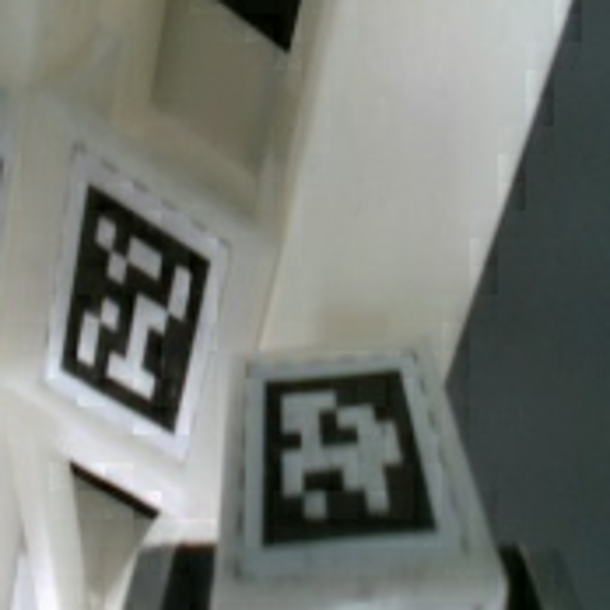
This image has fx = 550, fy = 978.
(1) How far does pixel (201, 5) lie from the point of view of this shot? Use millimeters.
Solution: 174
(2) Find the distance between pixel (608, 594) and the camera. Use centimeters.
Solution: 23.3
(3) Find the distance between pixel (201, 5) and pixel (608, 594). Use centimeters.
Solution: 20.9
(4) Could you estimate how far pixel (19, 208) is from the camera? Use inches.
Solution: 3.5
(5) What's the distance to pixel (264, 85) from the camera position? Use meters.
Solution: 0.181
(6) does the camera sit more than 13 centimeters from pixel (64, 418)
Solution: nope
